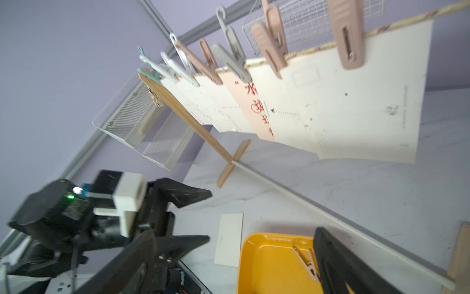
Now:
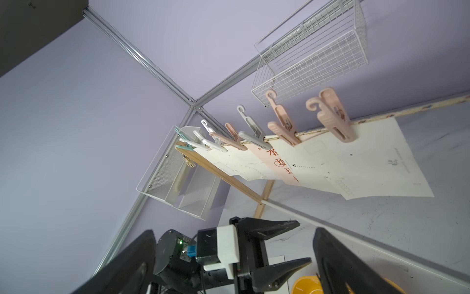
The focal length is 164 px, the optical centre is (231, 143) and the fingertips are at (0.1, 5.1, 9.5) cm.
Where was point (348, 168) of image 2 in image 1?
[336, 114]
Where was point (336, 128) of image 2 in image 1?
[345, 30]
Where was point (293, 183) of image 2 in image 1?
[267, 138]
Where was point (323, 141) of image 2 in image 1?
[318, 67]
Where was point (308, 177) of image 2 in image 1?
[285, 129]
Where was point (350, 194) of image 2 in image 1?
[326, 153]
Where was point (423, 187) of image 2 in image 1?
[409, 150]
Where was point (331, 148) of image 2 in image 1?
[324, 80]
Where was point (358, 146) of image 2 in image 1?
[362, 78]
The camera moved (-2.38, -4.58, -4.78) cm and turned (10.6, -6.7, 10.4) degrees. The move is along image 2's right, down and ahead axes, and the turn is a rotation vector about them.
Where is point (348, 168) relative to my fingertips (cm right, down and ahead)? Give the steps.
Same point in image 1: (336, 114)
Lens distortion: small, but non-square pixels can throw off triangulation
Depth ≈ 20.9 cm
Right of the camera ≈ 14.8 cm
Down from the camera ≈ 2.9 cm
From the fingertips = (right, down, depth) - fingertips = (14.8, 2.9, 20.9) - (0.1, 5.1, 9.5) = (14.7, -2.2, 11.4) cm
Between the fingers? no
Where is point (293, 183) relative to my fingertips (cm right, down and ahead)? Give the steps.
Same point in image 1: (267, 138)
Lens distortion: small, but non-square pixels can throw off triangulation
Depth ≈ 32.8 cm
Right of the camera ≈ 12.2 cm
Down from the camera ≈ 7.5 cm
From the fingertips = (right, down, depth) - fingertips = (12.2, 7.5, 32.8) - (0.1, 5.1, 9.5) = (12.1, 2.4, 23.3) cm
Between the fingers? no
